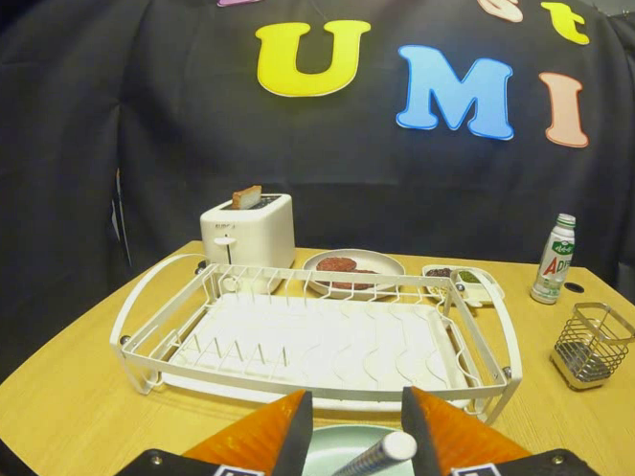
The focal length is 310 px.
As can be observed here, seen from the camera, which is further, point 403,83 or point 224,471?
point 403,83

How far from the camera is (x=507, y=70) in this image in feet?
2.292

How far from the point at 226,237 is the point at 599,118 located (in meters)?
1.205

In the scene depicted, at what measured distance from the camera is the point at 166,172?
2.820 feet

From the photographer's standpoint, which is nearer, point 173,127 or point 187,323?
point 187,323

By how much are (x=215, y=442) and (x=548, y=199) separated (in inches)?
41.71

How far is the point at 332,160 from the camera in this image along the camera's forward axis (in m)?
0.827

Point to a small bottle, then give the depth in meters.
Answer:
[554,260], 0.479 meters

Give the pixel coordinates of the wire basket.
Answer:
(592, 344)

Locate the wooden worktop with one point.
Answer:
(57, 413)

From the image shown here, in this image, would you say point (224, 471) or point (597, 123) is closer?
point (224, 471)

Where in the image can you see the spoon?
(358, 466)

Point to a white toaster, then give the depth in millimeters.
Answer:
(246,230), 495 millimeters

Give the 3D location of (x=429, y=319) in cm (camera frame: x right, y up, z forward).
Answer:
(17.1, -14.3, 44.6)

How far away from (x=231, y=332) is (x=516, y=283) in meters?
0.627

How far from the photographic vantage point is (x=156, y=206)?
889 mm

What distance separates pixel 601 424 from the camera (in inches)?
6.80

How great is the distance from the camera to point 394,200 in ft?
2.766

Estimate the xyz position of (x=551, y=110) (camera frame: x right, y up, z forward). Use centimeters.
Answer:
(70.5, 49.9, 71.1)

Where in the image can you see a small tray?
(465, 282)

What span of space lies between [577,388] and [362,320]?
1.100 ft

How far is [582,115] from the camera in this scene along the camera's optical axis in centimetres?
68.5

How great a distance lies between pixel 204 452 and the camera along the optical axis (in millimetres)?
79
